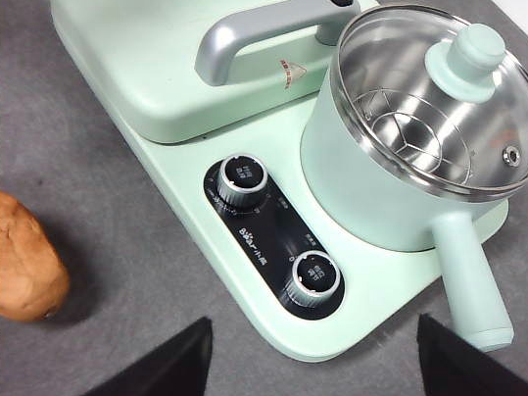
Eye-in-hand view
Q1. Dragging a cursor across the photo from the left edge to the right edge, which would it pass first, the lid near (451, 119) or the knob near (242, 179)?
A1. The knob

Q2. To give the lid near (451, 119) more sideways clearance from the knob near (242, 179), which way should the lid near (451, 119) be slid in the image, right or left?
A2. Right

